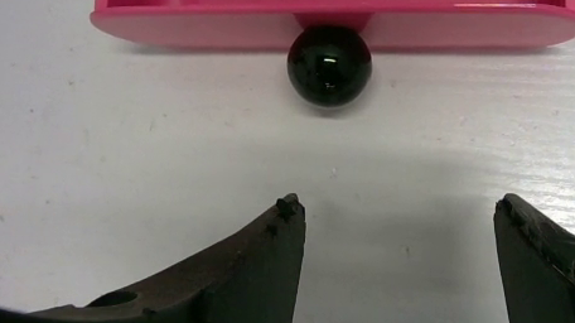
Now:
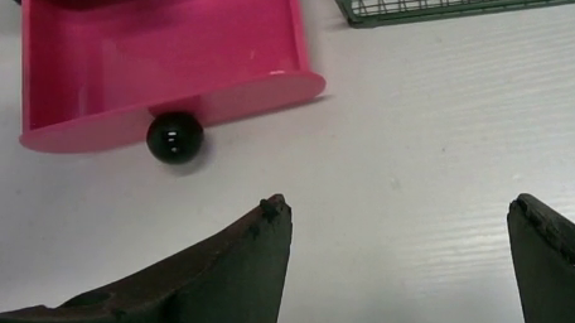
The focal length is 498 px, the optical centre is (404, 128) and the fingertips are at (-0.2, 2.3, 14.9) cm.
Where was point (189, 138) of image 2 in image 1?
[350, 72]
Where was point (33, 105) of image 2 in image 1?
out of view
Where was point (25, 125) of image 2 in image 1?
out of view
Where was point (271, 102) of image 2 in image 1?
[479, 41]
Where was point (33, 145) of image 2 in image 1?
[109, 28]
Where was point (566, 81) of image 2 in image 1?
out of view
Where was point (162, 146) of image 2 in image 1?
[312, 77]
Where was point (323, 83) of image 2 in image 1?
out of view
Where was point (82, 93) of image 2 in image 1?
out of view
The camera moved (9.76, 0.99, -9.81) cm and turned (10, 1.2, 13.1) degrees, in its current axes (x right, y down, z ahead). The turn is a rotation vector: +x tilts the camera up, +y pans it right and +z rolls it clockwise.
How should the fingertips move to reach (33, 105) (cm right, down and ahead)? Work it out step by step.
Same point in image 1: out of view, so can't triangulate
Depth by eye ~ 28.4 cm
Right of the camera ~ -21.5 cm
Down from the camera ~ -1.3 cm
Offset = (right, down, depth) - fingertips = (-21.5, -1.3, 28.4) - (-0.2, 2.3, 14.9) = (-21.3, -3.6, 13.5) cm
Would the fingertips close on that exact spot? no
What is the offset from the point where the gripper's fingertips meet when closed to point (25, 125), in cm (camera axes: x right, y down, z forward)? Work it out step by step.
Same point in image 1: out of view, so can't triangulate
Depth by eye ~ 27.8 cm
Right of the camera ~ -21.5 cm
Down from the camera ~ -0.2 cm
Offset = (right, down, depth) - fingertips = (-21.5, -0.2, 27.8) - (-0.2, 2.3, 14.9) = (-21.3, -2.5, 12.9) cm
Would the fingertips close on that exact spot? no
